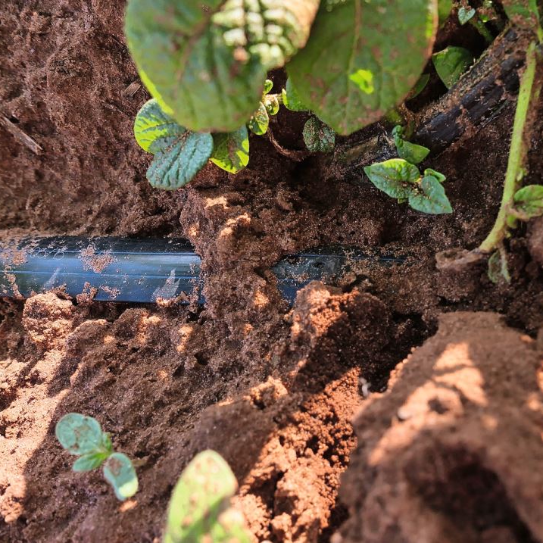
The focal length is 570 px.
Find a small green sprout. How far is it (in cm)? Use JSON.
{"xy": [96, 452], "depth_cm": 16.4}
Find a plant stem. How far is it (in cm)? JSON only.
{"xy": [515, 154], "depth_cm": 16.9}
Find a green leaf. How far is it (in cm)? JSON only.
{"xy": [179, 160], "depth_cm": 20.4}
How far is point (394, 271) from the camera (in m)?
0.195
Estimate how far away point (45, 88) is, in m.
0.259
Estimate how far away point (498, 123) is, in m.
0.187
